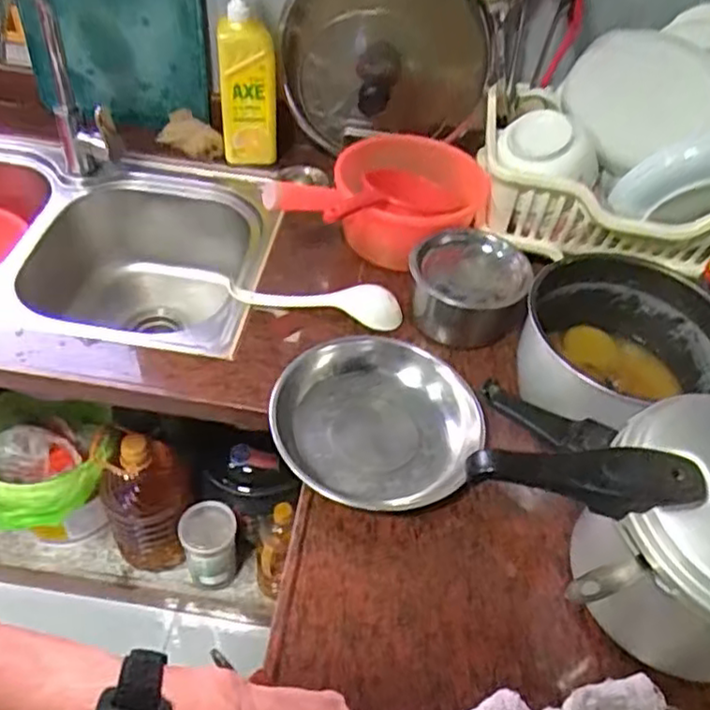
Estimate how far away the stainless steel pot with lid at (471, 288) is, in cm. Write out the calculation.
Edge pixels: (410, 274), (533, 274)
Physical span: about 16.5 cm
Span in pixels = 533 - 410 = 123 px
Focal length: about 680 px
Depth = focal length * physical span / span in pixels = 680 * 16.5 / 123 = 91.2 cm
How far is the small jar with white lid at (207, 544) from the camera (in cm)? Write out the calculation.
Edge pixels: (209, 499), (209, 588)
Physical span: about 17.4 cm
Span in pixels = 588 - 499 = 89 px
Depth = focal length * physical span / span in pixels = 680 * 17.4 / 89 = 132.9 cm
